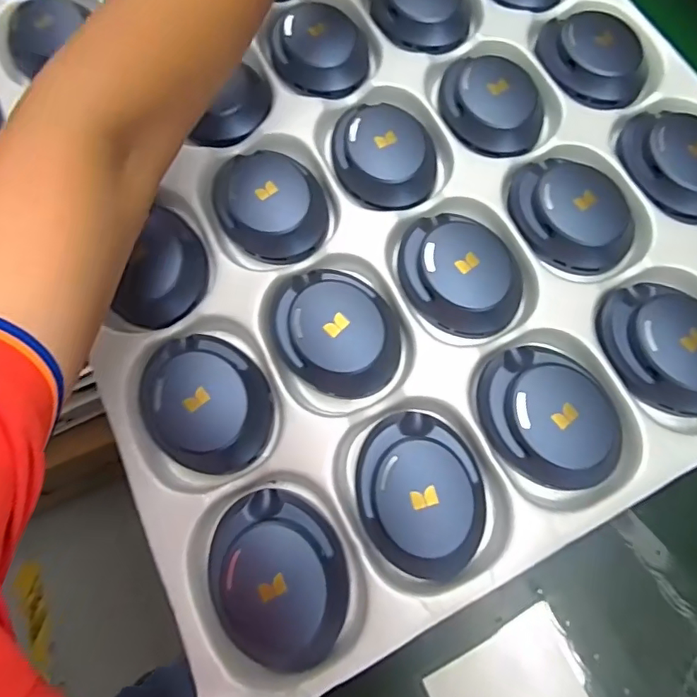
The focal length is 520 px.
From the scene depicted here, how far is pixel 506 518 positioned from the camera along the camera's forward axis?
0.315 metres

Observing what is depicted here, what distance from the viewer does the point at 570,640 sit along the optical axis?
30.9 cm

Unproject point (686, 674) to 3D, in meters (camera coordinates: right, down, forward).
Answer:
(0.191, 0.182, 0.302)

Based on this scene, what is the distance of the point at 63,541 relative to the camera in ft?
3.503

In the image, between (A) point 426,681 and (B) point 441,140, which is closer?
(A) point 426,681

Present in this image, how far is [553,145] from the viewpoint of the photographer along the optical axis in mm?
371

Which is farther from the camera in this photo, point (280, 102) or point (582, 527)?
point (280, 102)

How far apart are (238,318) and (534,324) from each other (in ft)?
0.653

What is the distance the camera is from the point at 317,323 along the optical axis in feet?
1.095

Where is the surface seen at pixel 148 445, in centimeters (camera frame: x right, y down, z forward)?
(-12.6, 6.0, 34.4)

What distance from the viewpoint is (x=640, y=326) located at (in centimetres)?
32.1

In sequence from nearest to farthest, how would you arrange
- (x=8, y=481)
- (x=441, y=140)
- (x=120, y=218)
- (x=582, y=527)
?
1. (x=8, y=481)
2. (x=120, y=218)
3. (x=582, y=527)
4. (x=441, y=140)

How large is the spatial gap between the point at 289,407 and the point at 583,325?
0.651ft

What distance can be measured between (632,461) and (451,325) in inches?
5.39

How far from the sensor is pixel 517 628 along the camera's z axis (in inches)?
12.38

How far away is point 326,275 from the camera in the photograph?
356mm

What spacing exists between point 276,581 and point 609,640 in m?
0.194

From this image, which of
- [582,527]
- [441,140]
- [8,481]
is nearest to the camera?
[8,481]

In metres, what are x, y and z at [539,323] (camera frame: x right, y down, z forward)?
(0.128, -0.018, 0.340)

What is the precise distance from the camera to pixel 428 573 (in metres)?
0.311

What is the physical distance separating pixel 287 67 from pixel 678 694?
19.42 inches

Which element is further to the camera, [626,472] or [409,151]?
[409,151]

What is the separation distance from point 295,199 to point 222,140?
9.5 cm
